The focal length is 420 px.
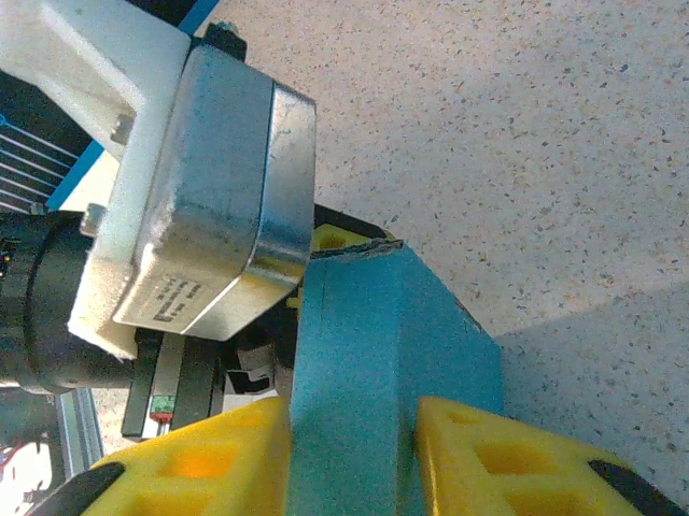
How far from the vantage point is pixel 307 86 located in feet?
1.14

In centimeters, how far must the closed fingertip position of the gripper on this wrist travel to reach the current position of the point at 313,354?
1.8

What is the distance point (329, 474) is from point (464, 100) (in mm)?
237

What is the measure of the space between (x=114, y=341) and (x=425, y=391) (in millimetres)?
78

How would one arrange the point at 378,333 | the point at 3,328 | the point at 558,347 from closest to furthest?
the point at 378,333 → the point at 3,328 → the point at 558,347

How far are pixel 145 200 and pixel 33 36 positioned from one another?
0.04m

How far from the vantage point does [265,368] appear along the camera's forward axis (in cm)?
12.8

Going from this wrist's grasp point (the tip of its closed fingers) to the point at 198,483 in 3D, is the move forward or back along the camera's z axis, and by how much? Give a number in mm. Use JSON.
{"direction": "back", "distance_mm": 35}

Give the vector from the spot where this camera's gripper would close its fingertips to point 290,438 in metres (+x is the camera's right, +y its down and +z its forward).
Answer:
(-0.014, 0.004, 0.000)

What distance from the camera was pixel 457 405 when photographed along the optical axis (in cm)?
8.3

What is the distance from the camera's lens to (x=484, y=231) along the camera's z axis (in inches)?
8.92

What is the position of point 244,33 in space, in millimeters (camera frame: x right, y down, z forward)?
(-103, -234, 428)

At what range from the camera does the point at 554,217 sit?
8.24 inches

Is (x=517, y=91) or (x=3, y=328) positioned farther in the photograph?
(x=517, y=91)

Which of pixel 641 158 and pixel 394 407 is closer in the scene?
pixel 394 407

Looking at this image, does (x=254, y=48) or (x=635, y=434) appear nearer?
(x=635, y=434)

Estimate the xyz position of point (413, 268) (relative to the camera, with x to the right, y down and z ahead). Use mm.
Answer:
(17, 1, 104)

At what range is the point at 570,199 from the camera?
0.683 ft

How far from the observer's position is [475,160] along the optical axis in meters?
0.24

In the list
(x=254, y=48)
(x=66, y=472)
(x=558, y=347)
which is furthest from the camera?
(x=254, y=48)

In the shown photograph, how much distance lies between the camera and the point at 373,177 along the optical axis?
0.916 feet

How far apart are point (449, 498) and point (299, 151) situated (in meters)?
0.06

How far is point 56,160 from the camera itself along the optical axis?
1.896 ft

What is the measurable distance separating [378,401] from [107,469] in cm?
5.1

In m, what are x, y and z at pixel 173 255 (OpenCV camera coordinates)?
(-0.026, -0.001, 0.063)

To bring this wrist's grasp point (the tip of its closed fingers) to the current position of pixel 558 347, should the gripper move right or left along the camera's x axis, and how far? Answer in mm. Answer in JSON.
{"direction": "right", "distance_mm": 95}
